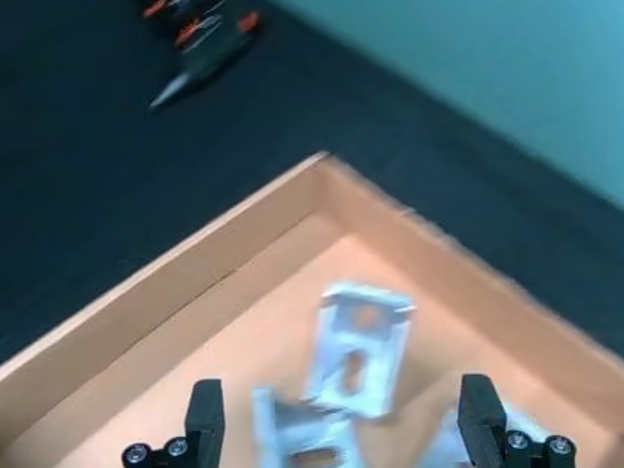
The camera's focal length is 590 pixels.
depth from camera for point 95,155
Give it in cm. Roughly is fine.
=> The depth is 35 centimetres.
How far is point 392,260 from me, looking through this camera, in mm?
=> I'd estimate 310 millimetres.
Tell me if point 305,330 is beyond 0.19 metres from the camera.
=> yes
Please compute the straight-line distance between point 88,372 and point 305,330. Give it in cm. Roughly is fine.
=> About 10 centimetres, straight-line.
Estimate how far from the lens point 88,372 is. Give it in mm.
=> That's 259 millimetres.
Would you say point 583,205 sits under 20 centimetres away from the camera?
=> no
